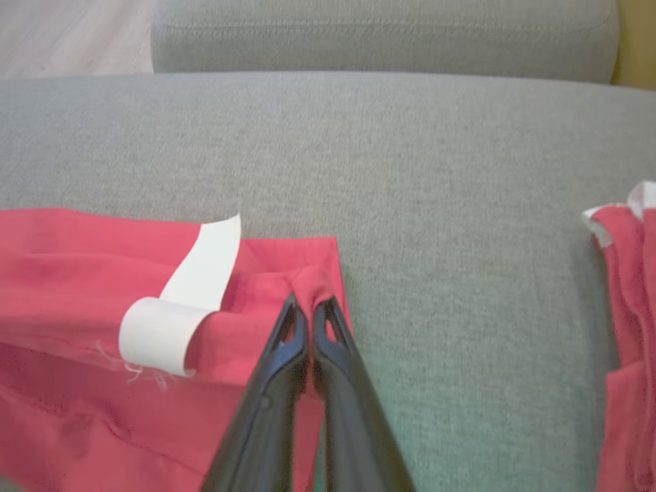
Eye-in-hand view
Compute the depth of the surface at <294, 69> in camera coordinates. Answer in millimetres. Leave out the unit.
397
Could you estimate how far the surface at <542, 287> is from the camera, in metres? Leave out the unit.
0.171
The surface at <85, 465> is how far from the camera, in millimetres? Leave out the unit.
124
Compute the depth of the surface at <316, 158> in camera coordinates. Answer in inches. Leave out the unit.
8.7
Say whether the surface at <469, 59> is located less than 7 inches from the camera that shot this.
no
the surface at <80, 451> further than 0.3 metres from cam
no
